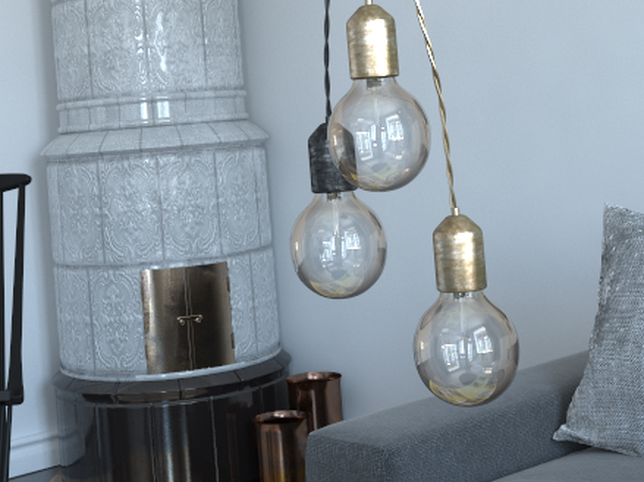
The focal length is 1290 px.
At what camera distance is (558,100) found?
339 cm

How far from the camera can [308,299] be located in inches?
166

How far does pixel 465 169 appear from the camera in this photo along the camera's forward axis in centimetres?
366

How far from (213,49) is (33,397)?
1307 millimetres

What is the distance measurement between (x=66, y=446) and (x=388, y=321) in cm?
107

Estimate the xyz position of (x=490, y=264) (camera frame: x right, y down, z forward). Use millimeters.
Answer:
(467, 61, 3634)

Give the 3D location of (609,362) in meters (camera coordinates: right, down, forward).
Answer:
(0.55, 0.23, 2.52)

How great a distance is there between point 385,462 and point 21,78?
7.75ft

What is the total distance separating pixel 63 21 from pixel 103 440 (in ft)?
4.21

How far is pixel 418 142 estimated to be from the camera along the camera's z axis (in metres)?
0.90

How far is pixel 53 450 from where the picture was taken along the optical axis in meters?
4.33

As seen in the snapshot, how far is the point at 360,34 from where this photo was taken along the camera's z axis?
2.96ft

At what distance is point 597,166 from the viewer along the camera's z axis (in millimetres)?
3327

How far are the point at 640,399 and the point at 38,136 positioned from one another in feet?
8.09

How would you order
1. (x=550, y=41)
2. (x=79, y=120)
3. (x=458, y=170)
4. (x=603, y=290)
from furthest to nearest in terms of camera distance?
(x=79, y=120), (x=458, y=170), (x=550, y=41), (x=603, y=290)

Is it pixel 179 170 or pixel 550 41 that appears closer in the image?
pixel 550 41

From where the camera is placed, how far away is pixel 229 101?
4.03 metres

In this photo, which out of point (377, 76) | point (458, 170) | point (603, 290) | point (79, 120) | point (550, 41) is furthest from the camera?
point (79, 120)

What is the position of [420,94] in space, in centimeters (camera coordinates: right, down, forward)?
(29, -43, 375)

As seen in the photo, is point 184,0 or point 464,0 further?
point 184,0

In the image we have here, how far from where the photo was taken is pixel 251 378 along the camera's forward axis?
13.0 feet

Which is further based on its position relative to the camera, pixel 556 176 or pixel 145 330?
pixel 145 330

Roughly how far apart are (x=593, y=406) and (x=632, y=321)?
187 mm
